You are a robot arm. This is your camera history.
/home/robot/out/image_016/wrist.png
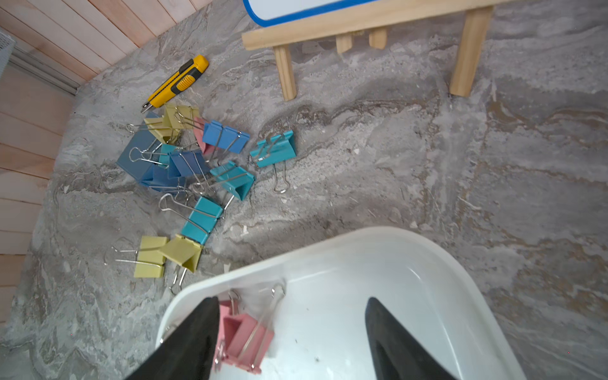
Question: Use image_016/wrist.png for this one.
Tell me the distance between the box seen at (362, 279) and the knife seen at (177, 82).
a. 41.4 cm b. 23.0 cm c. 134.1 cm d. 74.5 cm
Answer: a

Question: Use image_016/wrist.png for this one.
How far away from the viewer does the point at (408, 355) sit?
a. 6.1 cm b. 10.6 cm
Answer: a

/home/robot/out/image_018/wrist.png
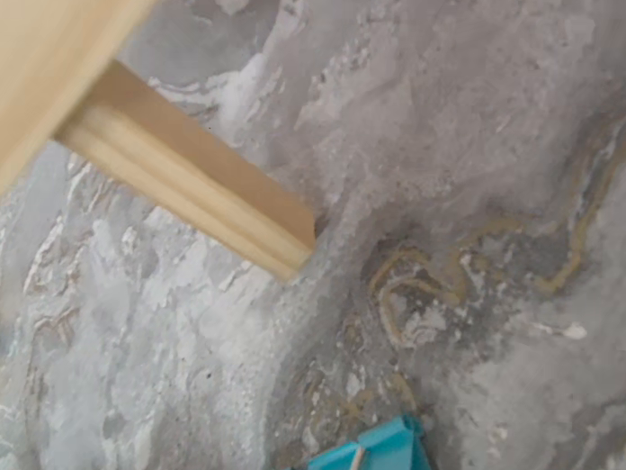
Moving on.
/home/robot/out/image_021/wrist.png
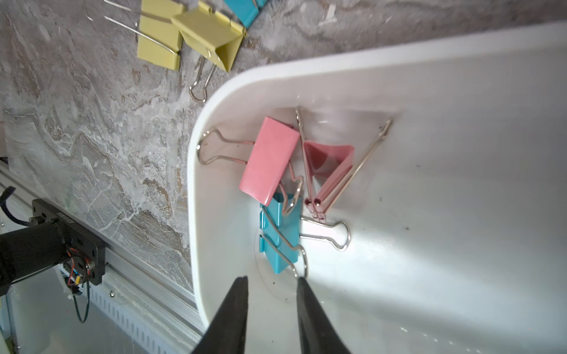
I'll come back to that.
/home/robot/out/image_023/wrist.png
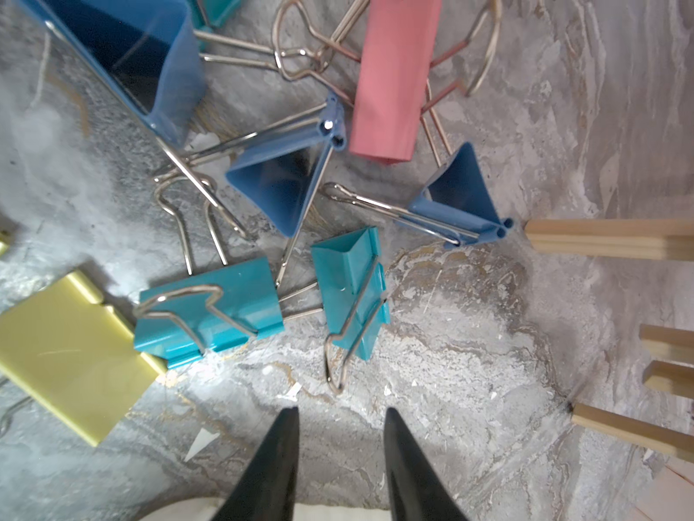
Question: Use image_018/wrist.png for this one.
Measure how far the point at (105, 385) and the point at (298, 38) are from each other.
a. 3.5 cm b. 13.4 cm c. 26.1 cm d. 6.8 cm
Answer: b

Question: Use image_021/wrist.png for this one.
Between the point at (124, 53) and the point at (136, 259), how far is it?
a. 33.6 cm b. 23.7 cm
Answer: b

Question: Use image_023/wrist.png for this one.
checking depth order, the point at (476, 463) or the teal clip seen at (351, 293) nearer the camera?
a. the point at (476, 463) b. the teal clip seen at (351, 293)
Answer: b

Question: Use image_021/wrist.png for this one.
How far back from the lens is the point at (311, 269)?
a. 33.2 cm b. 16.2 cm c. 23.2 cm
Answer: b

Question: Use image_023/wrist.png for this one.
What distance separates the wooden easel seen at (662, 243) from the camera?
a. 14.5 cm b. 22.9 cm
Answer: a

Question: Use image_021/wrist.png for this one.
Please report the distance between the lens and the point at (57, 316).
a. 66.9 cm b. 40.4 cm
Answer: b

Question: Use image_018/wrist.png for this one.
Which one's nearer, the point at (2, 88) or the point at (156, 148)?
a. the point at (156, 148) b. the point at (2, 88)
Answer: b

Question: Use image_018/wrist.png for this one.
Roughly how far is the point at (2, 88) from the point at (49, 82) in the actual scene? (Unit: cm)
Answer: 0.7 cm.

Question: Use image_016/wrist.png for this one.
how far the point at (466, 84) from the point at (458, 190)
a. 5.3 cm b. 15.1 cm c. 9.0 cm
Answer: c

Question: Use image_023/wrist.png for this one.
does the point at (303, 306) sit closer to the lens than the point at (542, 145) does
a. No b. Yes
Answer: b

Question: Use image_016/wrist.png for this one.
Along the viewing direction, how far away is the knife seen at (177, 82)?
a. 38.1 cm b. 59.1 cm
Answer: a

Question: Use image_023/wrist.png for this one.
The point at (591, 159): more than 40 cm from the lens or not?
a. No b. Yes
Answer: a

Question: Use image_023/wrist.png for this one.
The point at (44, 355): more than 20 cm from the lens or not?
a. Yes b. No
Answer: b

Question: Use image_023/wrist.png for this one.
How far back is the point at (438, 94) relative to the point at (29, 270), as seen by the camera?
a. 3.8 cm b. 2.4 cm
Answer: a

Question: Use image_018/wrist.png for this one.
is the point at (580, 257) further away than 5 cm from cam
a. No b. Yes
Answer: b

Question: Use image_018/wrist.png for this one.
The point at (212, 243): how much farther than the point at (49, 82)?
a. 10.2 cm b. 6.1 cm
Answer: a

